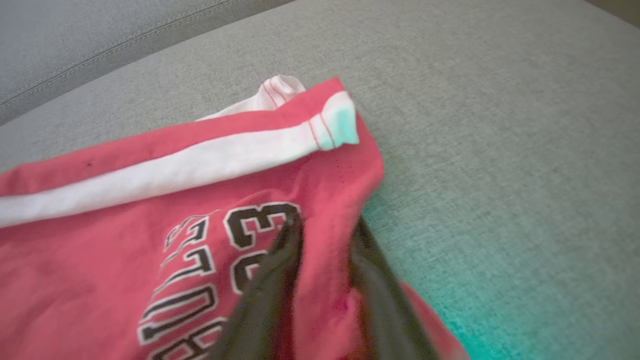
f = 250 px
Range to the point at 70,37? A rough figure will do. Answer: roughly 30 centimetres
Quick one: depth of the point at 143,12? A rough figure will do. Answer: roughly 30 centimetres
does the point at 138,12 sit further than 21 centimetres away from the lens Answer: yes
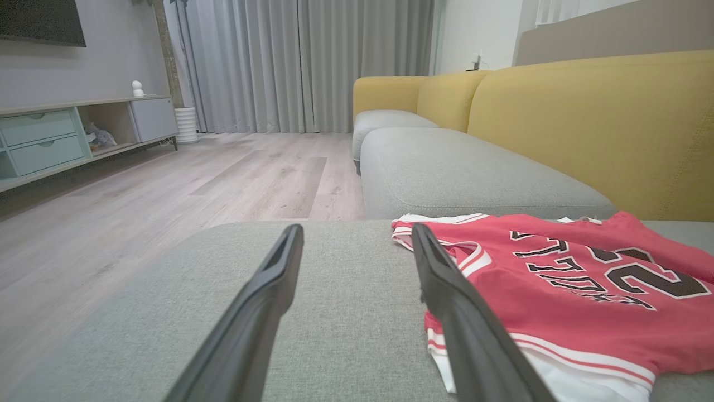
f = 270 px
Range to the point at 355,378? A rough figure will do. Answer: roughly 20 centimetres
Quick one: depth of the point at 460,309? A rough figure will do. Answer: roughly 7 centimetres
does the point at 191,43 sit further than 600 centimetres away from the lens Answer: no
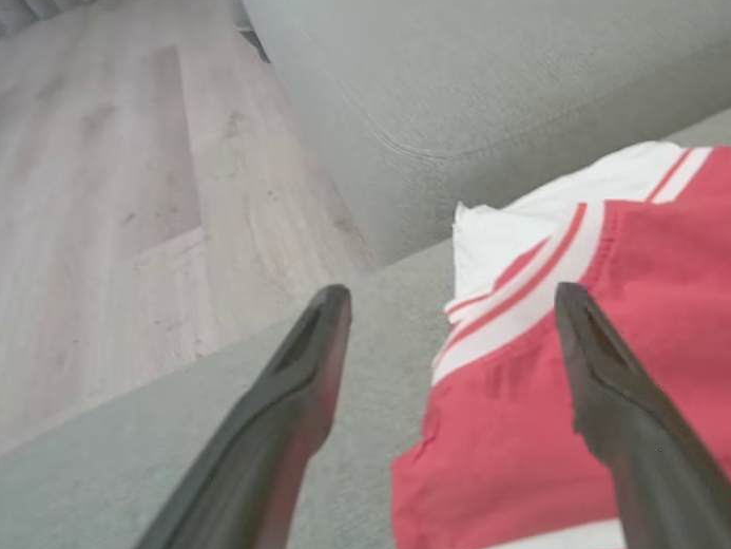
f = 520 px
Range to the point at 268,246? A rough figure will do. Answer: roughly 96 centimetres
Quick one: depth of the point at 122,383? A rough figure will do. Answer: roughly 84 centimetres
does the point at 233,95 sit further than 370 centimetres away from the lens Answer: no
